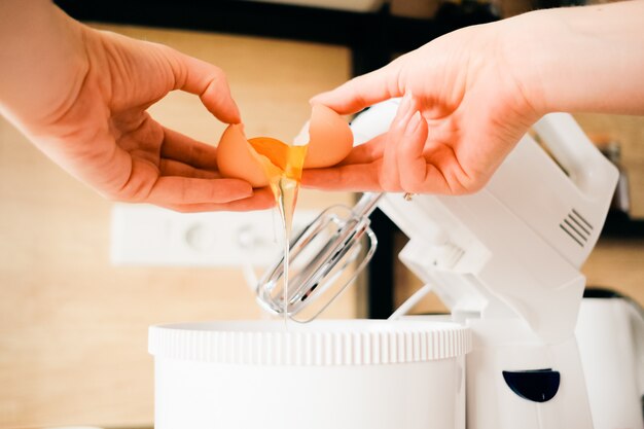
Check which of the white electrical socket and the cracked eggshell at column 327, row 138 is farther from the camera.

the white electrical socket

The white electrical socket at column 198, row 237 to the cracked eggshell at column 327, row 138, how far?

about 343 millimeters

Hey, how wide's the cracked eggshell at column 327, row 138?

about 37 millimeters

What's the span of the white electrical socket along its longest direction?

about 209 millimeters

